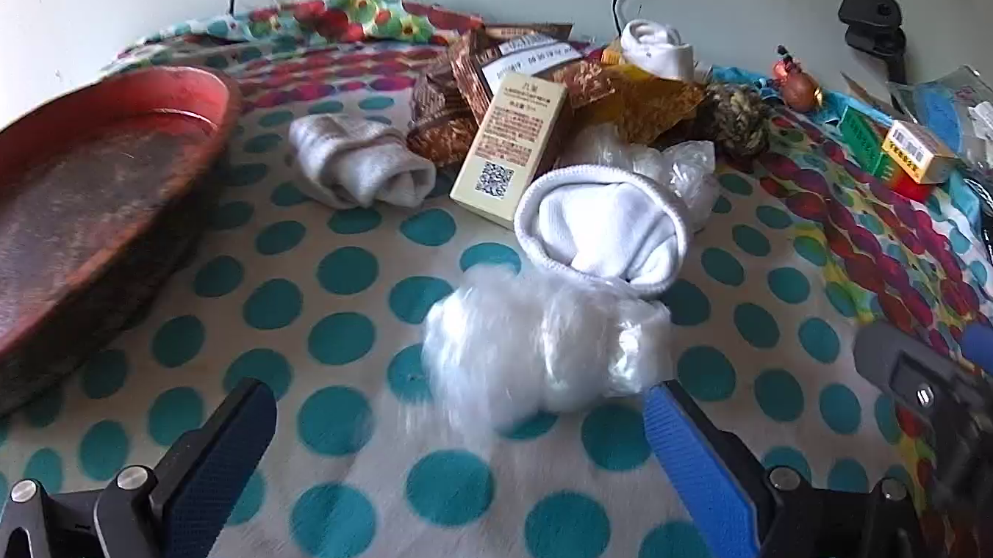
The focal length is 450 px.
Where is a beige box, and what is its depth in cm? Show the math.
Pixel: (509, 147)
Opposite edges: (478, 131), (549, 162)
Size in the image = sqrt((549 - 478)^2 + (162 - 131)^2) = 77 px
Physical size ≈ 3.2 cm
Distance from the camera = focal length * physical size / size in the image = 450 * 3.2 / 77 = 18.7 cm
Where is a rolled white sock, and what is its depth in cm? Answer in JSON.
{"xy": [600, 232], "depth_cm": 14.5}
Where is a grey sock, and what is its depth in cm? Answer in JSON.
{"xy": [359, 158], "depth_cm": 19.2}
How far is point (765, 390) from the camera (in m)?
0.137
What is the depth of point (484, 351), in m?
0.116
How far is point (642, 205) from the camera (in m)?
0.141
